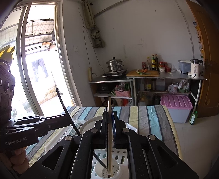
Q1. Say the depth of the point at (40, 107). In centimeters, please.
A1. The camera is 70.6 centimeters from the point at (40, 107).

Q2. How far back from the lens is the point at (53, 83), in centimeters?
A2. It's 250.6 centimeters away.

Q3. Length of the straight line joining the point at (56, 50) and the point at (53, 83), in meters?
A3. Around 2.125 meters.

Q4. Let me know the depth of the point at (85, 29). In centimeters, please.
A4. 103.0 centimeters or so.

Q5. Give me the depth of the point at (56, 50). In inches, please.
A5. 33.0 inches, roughly.

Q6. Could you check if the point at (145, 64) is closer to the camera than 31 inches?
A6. no

